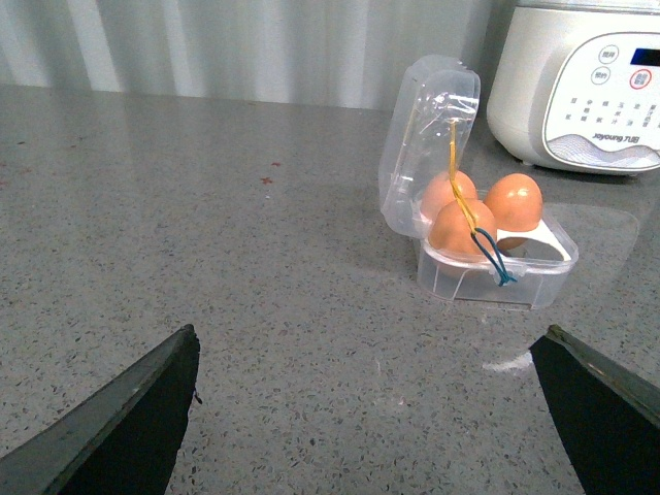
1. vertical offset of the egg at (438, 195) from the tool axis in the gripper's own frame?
down: 0.034 meters
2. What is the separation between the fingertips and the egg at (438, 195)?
about 0.194 meters
